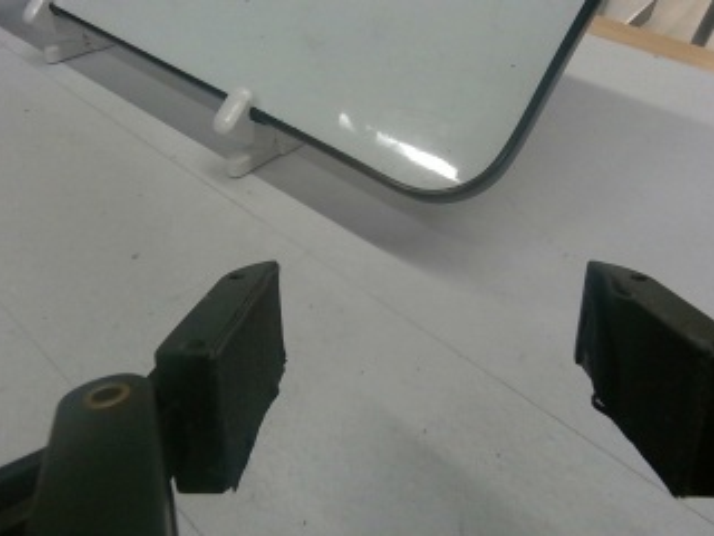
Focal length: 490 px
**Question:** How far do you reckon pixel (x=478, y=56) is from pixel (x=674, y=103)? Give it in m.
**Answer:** 0.187

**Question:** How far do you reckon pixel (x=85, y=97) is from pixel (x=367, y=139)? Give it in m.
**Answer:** 0.185

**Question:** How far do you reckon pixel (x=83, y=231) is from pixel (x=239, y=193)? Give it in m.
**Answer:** 0.066

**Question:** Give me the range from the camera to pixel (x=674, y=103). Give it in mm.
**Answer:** 286

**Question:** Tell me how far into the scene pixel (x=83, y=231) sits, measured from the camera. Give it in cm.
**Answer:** 21.0

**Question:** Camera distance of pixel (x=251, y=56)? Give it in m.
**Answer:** 0.222

